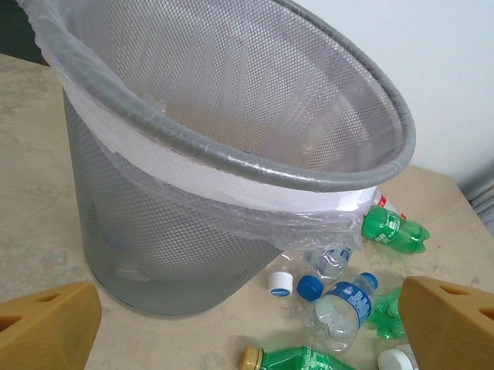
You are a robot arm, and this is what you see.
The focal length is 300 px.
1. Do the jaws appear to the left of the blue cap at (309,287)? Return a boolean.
true
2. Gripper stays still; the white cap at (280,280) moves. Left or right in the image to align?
left
